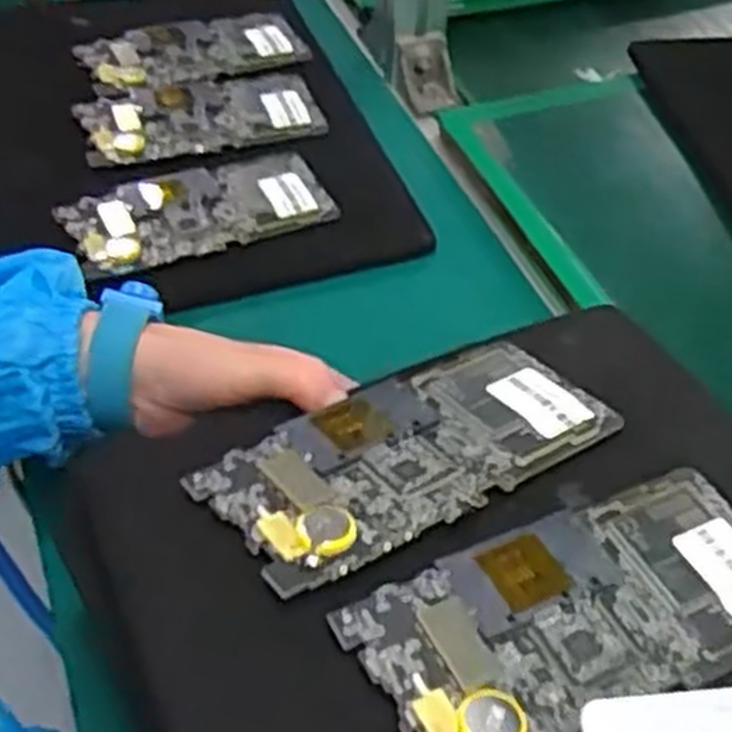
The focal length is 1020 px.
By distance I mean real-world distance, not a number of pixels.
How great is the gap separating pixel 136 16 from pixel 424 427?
0.51 metres

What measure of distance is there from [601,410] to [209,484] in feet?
0.50

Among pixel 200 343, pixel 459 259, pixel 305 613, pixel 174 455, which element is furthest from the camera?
pixel 459 259

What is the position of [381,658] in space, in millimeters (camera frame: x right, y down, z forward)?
(5, 89, 309)

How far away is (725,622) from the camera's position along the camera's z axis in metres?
0.33

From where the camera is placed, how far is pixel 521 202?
24.99 inches

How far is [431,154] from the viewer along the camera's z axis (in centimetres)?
67.5

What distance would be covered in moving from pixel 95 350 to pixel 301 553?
0.16 meters

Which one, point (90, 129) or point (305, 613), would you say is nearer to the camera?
point (305, 613)

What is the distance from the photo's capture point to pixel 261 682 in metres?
0.31

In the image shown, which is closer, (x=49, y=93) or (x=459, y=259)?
(x=459, y=259)

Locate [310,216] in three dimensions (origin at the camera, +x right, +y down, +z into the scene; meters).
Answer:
(-0.033, -0.090, 0.618)

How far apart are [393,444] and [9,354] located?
0.558 feet

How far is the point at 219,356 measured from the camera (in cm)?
42.9

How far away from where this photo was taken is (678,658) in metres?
0.32

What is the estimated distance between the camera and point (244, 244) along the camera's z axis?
60.4cm

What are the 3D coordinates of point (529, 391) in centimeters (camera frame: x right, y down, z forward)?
(6.6, 1.0, 40.8)

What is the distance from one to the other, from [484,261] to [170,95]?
0.809 ft

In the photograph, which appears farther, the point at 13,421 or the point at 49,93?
the point at 49,93

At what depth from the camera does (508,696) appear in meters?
0.30

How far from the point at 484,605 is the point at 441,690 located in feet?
0.11

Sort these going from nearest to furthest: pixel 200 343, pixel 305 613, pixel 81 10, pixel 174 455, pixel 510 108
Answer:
1. pixel 305 613
2. pixel 174 455
3. pixel 200 343
4. pixel 510 108
5. pixel 81 10

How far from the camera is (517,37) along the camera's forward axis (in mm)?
826
